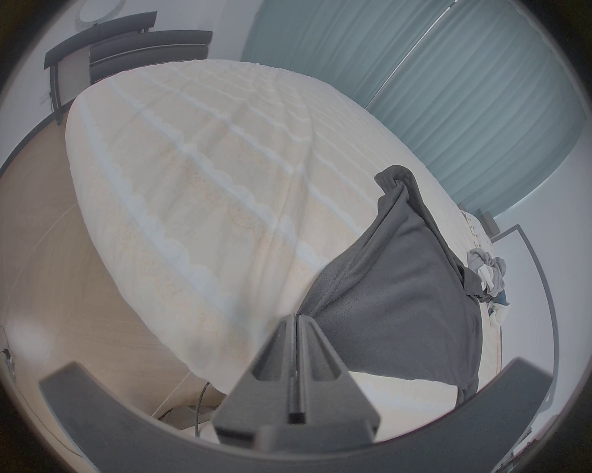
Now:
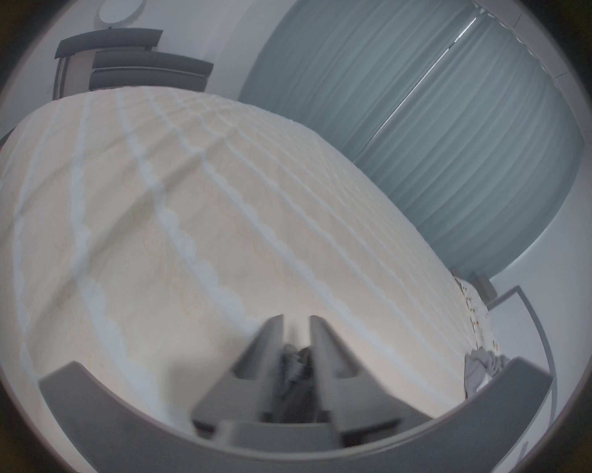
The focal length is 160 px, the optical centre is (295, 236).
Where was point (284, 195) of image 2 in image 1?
[349, 131]
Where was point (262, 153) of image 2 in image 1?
[324, 108]
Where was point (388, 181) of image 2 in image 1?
[399, 125]
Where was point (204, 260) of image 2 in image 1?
[343, 150]
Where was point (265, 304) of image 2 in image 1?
[365, 166]
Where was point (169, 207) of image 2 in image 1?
[319, 131]
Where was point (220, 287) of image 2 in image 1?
[352, 158]
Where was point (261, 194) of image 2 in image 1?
[341, 130]
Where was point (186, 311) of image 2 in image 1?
[348, 162]
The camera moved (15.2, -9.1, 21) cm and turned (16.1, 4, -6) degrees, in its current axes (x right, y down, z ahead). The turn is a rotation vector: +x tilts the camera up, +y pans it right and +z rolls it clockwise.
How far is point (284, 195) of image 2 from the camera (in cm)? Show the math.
In image 1: (349, 131)
Lens distortion: too large to triangulate
Depth by eye ≈ 22.7 cm
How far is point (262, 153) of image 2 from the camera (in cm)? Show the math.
In image 1: (324, 108)
Lens distortion: too large to triangulate
Depth by eye ≈ 28.4 cm
